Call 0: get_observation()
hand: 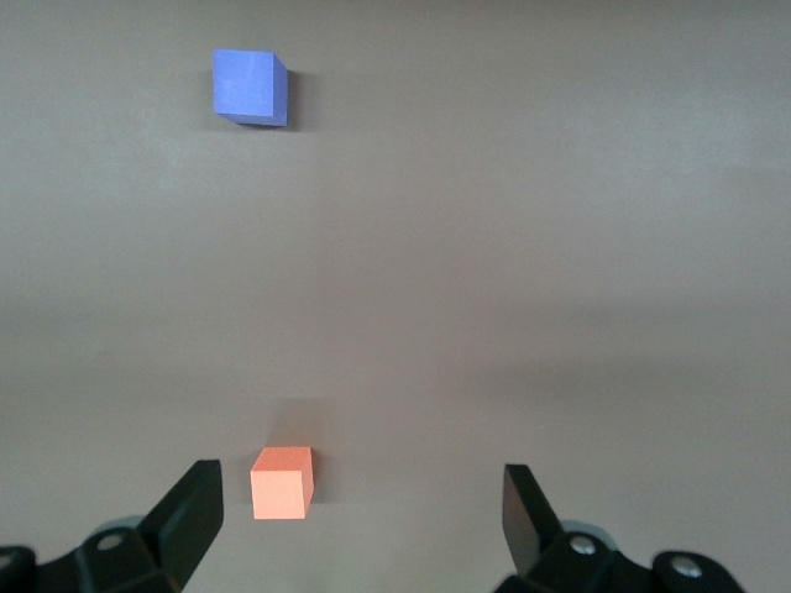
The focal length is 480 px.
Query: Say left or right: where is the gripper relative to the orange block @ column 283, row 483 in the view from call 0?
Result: right
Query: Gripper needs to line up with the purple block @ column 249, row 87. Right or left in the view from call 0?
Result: left
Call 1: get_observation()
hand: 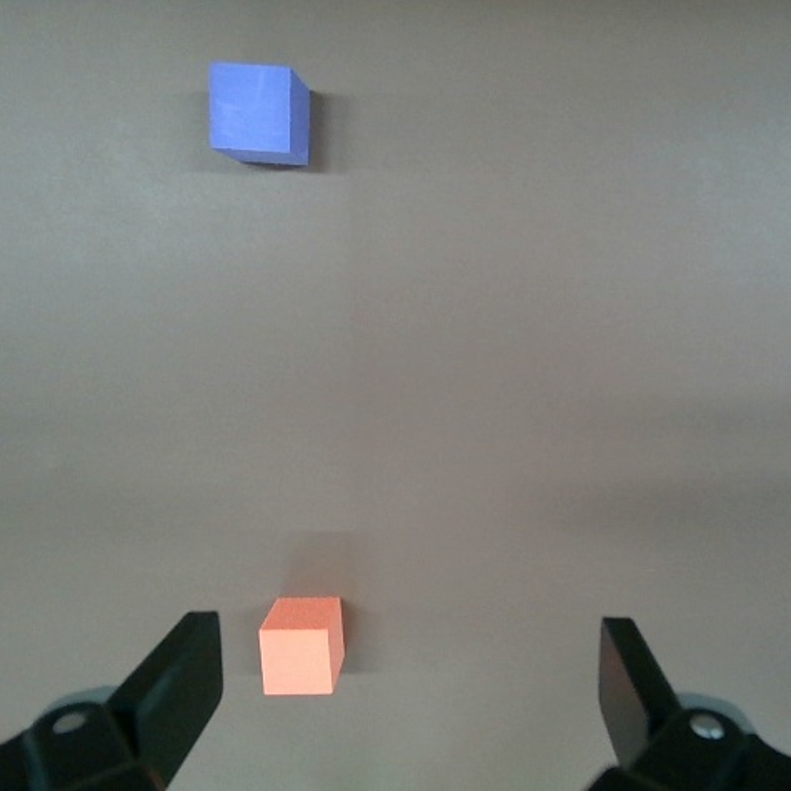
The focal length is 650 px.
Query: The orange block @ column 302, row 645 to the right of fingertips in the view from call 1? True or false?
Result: false
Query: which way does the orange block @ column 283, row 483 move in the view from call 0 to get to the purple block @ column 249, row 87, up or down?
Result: up
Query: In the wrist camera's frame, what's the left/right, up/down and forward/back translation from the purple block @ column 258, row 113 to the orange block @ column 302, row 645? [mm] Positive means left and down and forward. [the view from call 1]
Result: [-12, +422, +83]
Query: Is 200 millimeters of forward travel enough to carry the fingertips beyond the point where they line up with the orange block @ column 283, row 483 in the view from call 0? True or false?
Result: false
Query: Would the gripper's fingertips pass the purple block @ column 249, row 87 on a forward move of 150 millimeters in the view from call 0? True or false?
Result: false
